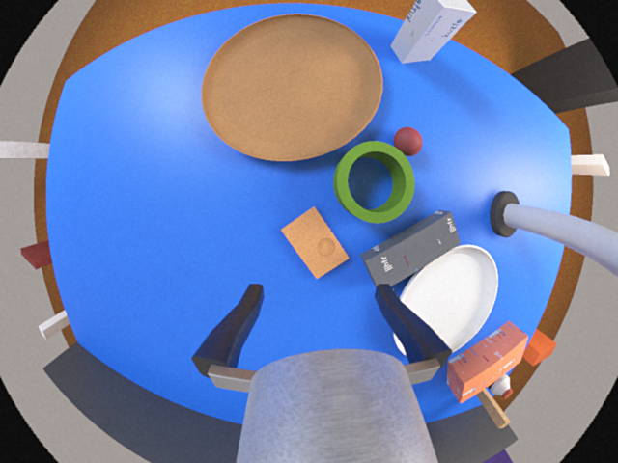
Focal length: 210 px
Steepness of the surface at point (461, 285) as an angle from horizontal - 0 deg
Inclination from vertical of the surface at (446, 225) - 90 deg
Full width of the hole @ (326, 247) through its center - 26 millimeters
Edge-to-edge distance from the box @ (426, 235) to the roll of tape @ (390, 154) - 37 millimeters
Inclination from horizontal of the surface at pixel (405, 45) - 90 deg
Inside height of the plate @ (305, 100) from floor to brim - 16 millimeters
